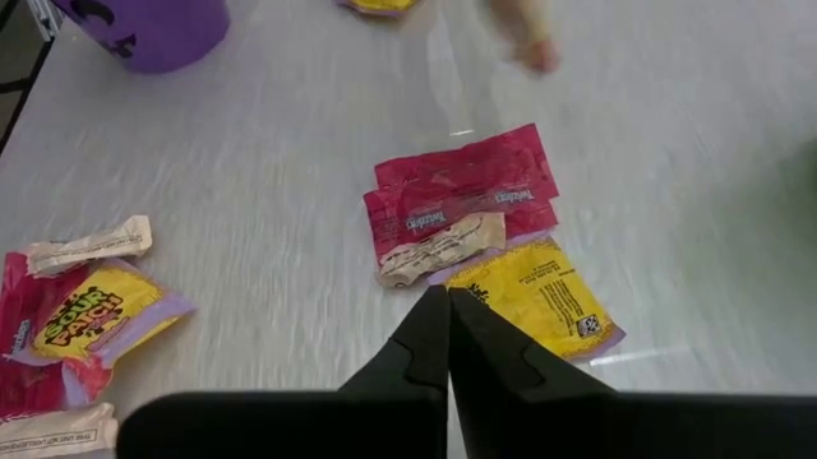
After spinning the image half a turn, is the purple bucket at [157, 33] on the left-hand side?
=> no
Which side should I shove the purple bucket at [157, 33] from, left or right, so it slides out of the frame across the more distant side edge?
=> left
